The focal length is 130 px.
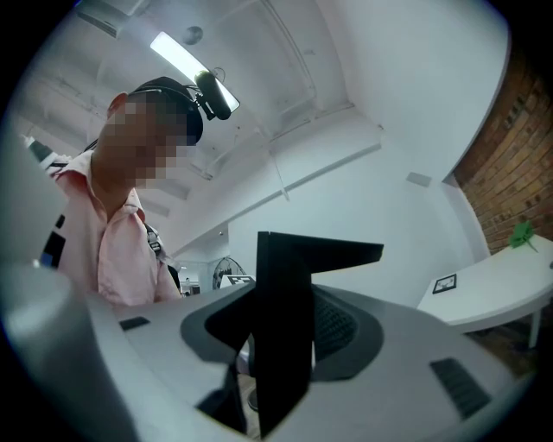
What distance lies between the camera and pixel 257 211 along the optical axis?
1698mm

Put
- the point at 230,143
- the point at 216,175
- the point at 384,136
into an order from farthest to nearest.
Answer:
the point at 216,175, the point at 230,143, the point at 384,136

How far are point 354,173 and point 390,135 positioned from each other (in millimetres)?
676

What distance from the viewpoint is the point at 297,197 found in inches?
57.88

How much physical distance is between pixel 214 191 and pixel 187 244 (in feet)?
4.16

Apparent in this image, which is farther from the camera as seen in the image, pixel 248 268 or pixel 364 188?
pixel 248 268

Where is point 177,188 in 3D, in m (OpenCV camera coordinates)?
(-2.603, -0.757, 2.774)

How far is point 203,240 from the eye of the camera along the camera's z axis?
2278 mm

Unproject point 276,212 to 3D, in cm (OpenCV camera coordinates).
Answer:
(-4.6, -6.6, 154.7)

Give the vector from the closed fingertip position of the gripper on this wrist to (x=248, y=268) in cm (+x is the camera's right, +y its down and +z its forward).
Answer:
(-37.3, 55.9, 138.3)

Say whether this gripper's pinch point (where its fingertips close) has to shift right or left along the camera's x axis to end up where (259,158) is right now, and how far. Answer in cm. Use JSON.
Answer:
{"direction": "left", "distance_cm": 31.7}

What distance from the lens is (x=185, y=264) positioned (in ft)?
10.79

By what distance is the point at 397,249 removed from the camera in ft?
2.77

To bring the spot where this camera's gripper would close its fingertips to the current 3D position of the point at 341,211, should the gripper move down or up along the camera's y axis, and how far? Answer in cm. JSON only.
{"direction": "up", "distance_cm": 11.5}

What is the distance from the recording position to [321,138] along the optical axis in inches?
59.24

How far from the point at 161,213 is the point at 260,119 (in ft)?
11.95

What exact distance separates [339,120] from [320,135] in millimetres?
383

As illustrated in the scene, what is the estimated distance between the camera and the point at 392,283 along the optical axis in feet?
2.57

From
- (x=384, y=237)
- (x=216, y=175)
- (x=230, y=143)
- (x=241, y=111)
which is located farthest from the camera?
(x=216, y=175)

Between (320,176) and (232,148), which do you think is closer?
(320,176)

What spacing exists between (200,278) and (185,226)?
2172 mm

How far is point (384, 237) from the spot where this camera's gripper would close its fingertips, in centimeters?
122.1

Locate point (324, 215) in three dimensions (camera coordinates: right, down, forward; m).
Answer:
(0.444, -0.029, 1.258)

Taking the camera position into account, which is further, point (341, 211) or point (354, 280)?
point (341, 211)

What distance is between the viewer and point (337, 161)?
4.289 feet

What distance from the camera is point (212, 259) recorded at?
3386 millimetres

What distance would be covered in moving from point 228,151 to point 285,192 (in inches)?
57.92
